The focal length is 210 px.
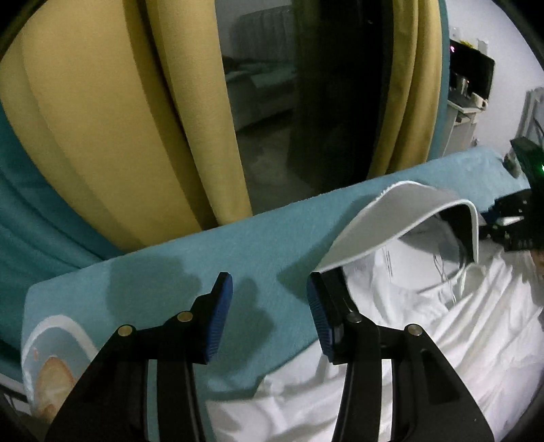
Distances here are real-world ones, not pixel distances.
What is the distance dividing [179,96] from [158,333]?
188 millimetres

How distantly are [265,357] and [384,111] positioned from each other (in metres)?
0.851

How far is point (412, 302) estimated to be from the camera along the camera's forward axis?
15.2 centimetres

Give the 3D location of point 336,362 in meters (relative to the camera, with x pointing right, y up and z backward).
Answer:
(0.026, -0.055, -0.066)

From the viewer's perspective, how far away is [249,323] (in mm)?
174

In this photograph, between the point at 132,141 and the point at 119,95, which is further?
the point at 132,141

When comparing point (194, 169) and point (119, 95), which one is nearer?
point (119, 95)

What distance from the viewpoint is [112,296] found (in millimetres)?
192

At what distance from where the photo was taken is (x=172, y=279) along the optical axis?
8.15 inches

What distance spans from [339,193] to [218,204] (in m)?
0.157

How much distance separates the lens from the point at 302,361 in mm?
143

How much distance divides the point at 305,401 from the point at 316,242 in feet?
0.516

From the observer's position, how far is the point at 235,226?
0.248m

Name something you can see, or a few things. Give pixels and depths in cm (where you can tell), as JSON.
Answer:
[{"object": "crumpled white hooded garment", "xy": [442, 323]}, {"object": "teal fleece blanket", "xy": [211, 258], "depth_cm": 22.1}]

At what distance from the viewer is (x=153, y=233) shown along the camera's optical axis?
0.266 m

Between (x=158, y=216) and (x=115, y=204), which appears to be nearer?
(x=115, y=204)

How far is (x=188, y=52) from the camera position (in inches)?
4.88

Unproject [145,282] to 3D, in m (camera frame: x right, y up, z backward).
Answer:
(-0.143, -0.069, -0.205)
